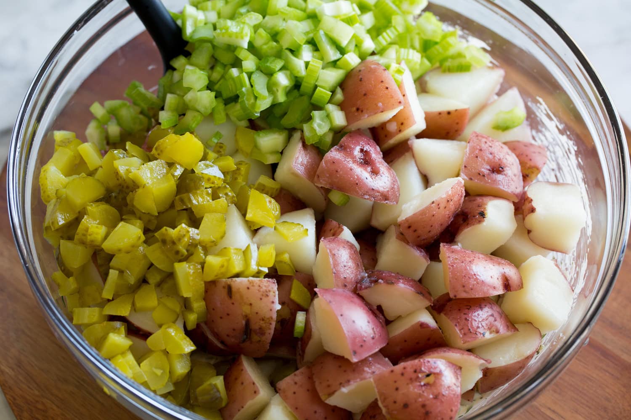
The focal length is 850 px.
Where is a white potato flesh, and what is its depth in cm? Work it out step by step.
Pixel: (465, 85)
Opposite edges: (425, 85), (499, 86)
Size in pixels = √((499 − 425)² + (86 − 85)²) = 74 px
Actual size ≈ 3.4 cm
Depth = focal length × actual size / size in pixels = 850 × 3.4 / 74 = 39.1 cm
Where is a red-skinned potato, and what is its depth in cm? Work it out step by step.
Pixel: (402, 117)
Opposite edges: (387, 149), (411, 73)
Size in pixels = √((411 − 387)² + (149 − 73)²) = 80 px
Actual size ≈ 3.4 cm
Depth = focal length × actual size / size in pixels = 850 × 3.4 / 80 = 36.1 cm
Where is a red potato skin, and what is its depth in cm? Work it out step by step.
Pixel: (358, 170)
Opposite edges: (326, 153), (398, 191)
Size in pixels = √((398 − 326)² + (191 − 153)²) = 81 px
Actual size ≈ 3.2 cm
Depth = focal length × actual size / size in pixels = 850 × 3.2 / 81 = 33.6 cm
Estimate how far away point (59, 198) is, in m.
0.339
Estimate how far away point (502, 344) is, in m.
0.324
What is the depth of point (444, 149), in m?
0.359
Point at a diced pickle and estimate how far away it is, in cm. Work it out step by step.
Pixel: (123, 239)
Opposite edges: (103, 248), (142, 231)
Size in pixels = √((142 − 103)² + (248 − 231)²) = 43 px
Actual size ≈ 1.6 cm
Depth = focal length × actual size / size in pixels = 850 × 1.6 / 43 = 31.6 cm
